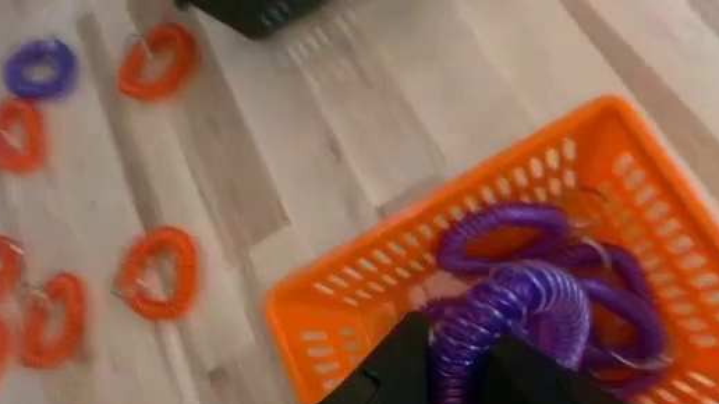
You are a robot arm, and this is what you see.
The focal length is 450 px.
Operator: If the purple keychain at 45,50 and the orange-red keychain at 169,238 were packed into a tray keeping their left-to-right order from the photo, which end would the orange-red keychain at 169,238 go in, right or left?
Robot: right
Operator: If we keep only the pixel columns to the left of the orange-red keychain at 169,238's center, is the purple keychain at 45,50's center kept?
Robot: yes
